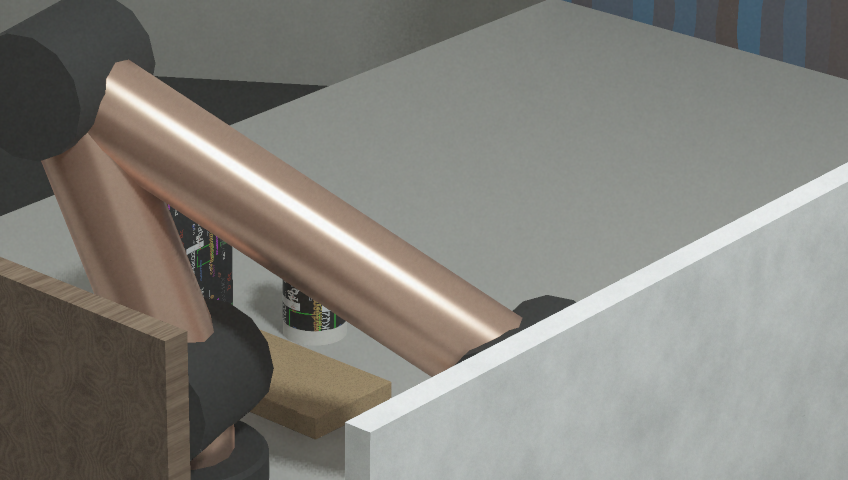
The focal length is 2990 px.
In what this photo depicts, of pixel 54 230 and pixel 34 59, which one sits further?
pixel 54 230

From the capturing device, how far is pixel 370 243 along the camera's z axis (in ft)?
8.070

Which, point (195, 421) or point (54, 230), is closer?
point (195, 421)

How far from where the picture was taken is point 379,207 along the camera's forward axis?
314.7 cm

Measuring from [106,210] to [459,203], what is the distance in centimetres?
75.3

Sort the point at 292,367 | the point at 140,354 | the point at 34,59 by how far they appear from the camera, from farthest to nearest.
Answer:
the point at 292,367
the point at 34,59
the point at 140,354

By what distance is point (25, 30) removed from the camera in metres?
2.427

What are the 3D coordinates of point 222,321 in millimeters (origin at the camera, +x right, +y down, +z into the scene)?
(-171, 69, 2545)

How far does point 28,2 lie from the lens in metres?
5.370

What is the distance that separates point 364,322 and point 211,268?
0.397 meters

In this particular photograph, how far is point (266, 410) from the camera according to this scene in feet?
8.838

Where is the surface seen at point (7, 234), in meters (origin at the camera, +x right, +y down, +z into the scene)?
(-0.427, -0.006, 3.071)

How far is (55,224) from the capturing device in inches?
121.89

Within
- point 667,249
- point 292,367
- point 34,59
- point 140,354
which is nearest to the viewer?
point 140,354

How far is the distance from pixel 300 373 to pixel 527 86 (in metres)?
0.836

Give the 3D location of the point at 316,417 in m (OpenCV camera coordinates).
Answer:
(-0.095, 0.158, 2.656)

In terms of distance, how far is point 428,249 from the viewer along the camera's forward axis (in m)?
3.049

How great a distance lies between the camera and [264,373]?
2.560m

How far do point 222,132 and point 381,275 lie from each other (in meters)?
0.176

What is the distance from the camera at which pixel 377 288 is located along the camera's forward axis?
245.2cm

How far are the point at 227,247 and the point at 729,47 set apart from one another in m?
0.975

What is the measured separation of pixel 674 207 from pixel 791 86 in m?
0.400
